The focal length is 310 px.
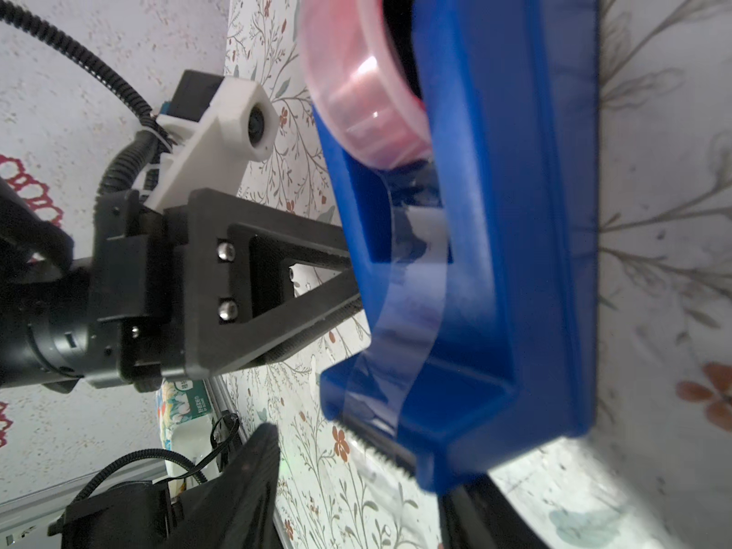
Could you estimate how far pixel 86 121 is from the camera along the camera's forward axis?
1.218 feet

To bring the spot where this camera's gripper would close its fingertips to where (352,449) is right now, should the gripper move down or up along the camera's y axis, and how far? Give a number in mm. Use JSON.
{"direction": "down", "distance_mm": 53}

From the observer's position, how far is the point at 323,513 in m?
0.222

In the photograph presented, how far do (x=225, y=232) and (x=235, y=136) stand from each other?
0.064 m

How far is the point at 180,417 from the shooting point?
0.403 meters

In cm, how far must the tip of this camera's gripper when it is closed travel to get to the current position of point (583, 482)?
7.3

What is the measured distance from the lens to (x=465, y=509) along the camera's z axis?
0.235 ft

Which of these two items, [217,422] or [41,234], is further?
[217,422]

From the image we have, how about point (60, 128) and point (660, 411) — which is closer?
point (660, 411)

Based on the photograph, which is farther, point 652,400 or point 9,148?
point 9,148

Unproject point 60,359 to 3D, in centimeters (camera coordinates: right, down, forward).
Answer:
(-13.2, 3.4, 12.7)

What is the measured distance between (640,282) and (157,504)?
361mm

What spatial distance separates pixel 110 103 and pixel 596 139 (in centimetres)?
51.8

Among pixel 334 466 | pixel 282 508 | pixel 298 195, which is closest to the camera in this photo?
pixel 334 466

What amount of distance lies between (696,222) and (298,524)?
0.302 m

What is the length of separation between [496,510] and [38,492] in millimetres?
769

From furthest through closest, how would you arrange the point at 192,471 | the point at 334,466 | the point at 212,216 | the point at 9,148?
1. the point at 9,148
2. the point at 192,471
3. the point at 334,466
4. the point at 212,216

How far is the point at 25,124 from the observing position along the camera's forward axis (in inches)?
13.47

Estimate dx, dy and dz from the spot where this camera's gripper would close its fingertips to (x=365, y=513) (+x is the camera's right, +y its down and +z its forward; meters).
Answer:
(0.002, 0.083, 0.089)

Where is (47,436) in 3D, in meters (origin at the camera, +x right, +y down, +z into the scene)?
(-0.510, 0.241, 0.474)

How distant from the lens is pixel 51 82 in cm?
34.3

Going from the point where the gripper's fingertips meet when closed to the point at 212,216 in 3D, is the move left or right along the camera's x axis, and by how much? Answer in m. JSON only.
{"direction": "left", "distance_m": 0.052}

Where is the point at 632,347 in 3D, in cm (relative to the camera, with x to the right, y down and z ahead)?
(7.5, 1.9, 9.0)

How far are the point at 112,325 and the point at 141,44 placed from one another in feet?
1.485

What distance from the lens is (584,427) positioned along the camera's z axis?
91 mm

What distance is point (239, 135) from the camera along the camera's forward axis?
0.483 feet

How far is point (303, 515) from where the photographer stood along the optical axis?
0.807ft
